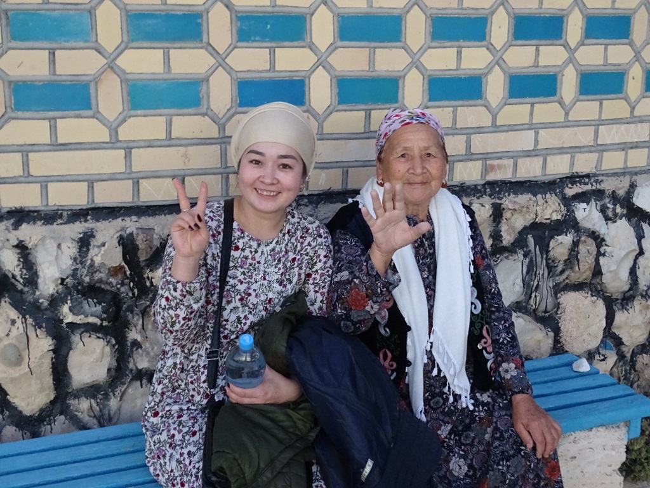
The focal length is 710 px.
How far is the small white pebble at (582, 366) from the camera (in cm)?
318.0
